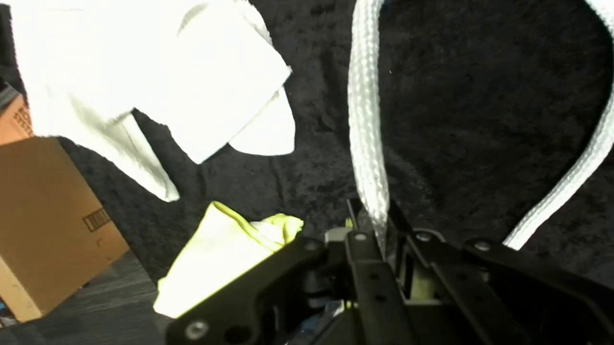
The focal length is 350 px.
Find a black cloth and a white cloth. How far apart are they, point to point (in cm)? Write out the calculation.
Black cloth: pixel (495, 65), depth: about 27.8 cm
White cloth: pixel (173, 59), depth: about 31.3 cm
Gap in the image plane: about 26.8 cm
Depth gap = 31.3 - 27.8 = 3.5 cm
Total distance = sqrt(gap in the image plane^2 + depth gap^2) = sqrt(26.8^2 + 3.5^2) = 27.0 cm
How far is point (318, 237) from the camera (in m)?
0.378
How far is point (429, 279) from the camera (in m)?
0.106
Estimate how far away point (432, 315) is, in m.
0.091
